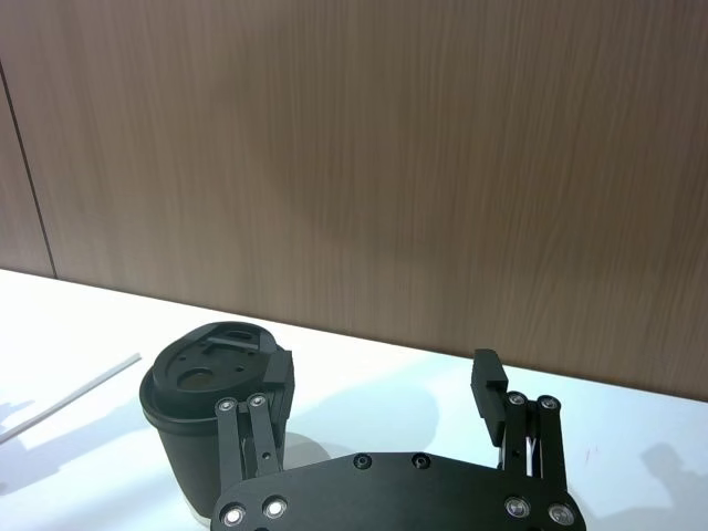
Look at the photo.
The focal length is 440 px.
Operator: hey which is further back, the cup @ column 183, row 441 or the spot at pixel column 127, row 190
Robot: the spot at pixel column 127, row 190
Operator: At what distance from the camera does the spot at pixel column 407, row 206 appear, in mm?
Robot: 413 millimetres
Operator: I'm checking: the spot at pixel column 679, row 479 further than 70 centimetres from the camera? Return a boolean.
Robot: false
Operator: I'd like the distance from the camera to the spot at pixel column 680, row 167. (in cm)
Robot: 32.8 centimetres
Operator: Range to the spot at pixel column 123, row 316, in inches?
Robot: 20.6 inches
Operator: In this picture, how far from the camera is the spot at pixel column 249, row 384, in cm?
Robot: 23.6 centimetres
